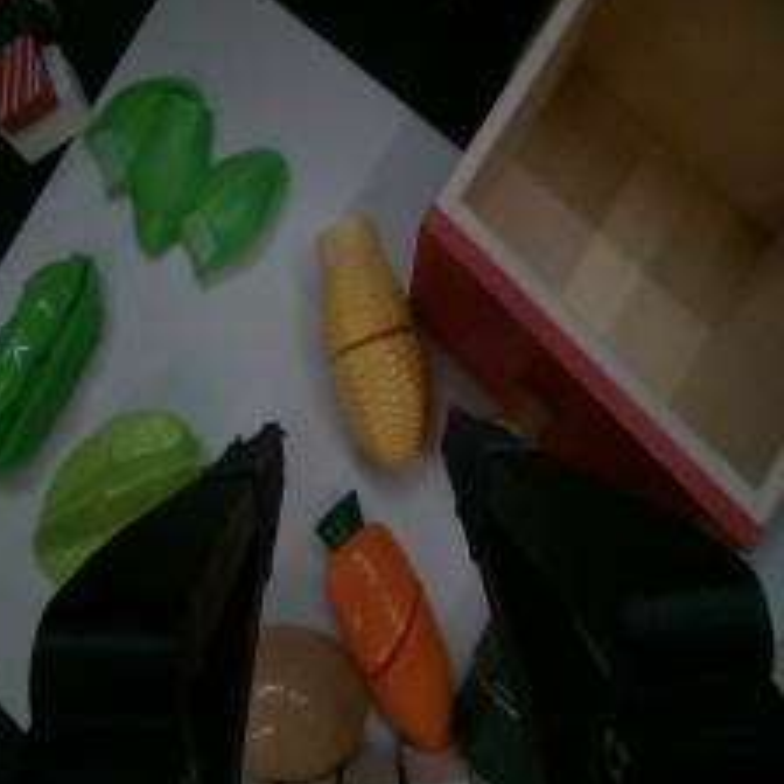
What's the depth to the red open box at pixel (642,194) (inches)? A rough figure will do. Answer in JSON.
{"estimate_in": 10}
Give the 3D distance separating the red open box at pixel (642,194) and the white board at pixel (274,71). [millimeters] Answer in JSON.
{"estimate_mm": 179}
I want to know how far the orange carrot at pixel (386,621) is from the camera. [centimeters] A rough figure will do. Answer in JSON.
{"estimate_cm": 20}
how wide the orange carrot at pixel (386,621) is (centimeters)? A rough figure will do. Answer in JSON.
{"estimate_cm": 3}
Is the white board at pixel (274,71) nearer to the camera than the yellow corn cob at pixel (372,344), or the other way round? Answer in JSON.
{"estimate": "yellow corn cob"}
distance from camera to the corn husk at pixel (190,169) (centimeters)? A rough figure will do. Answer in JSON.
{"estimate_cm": 26}
